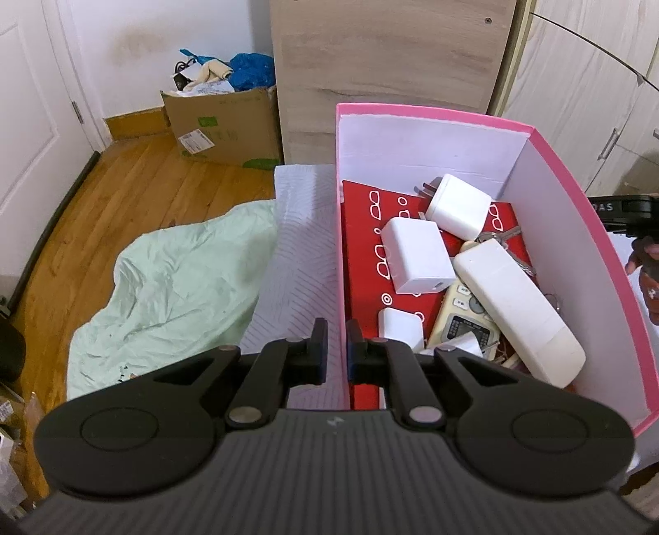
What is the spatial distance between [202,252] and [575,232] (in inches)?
26.88

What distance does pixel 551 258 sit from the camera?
0.23m

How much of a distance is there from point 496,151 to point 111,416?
13.30 inches

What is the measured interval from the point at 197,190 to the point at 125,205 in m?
0.26

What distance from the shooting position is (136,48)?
719 mm

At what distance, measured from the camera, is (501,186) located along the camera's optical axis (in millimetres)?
306

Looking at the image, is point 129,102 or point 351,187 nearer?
point 351,187

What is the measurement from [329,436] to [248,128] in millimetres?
790

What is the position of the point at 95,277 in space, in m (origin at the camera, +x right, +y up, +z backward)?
(-0.630, -0.063, -0.640)

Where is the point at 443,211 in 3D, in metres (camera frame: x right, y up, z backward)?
(0.100, 0.039, -0.262)

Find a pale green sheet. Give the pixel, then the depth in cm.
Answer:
(172, 296), 59.4 cm

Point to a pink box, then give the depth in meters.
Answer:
[573, 193], 0.199 meters

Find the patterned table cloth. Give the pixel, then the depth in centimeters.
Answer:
(288, 246), 28.6 centimeters

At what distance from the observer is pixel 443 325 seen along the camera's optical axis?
0.21 metres

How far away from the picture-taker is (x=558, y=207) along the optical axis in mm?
219

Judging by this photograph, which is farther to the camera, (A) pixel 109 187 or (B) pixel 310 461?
(A) pixel 109 187

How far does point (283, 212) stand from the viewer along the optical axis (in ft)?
1.05

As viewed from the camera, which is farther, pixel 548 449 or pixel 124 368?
pixel 124 368

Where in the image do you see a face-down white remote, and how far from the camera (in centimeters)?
(519, 309), 20.5 centimeters

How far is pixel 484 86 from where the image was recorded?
49.6 centimetres

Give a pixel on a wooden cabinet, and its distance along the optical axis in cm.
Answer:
(386,69), 50.6 cm

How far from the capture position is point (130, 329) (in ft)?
1.70
